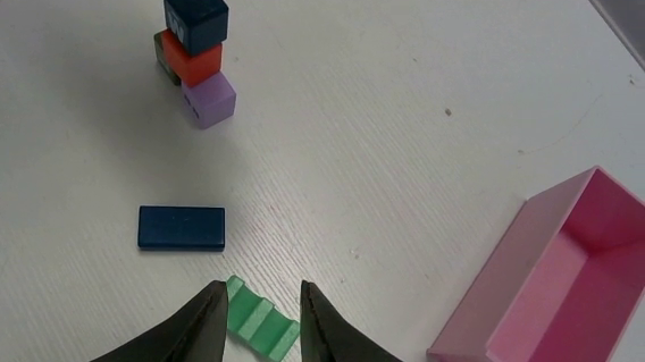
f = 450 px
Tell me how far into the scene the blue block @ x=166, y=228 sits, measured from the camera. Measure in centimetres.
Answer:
roughly 31.0 centimetres
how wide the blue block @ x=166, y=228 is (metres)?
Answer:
roughly 0.031 metres
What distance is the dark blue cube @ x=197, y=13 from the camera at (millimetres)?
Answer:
roughly 266 millimetres
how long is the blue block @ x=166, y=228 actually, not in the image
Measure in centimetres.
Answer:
roughly 5.9 centimetres
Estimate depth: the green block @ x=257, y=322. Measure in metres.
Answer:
roughly 0.291 metres
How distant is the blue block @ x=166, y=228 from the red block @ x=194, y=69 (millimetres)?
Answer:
roughly 111 millimetres
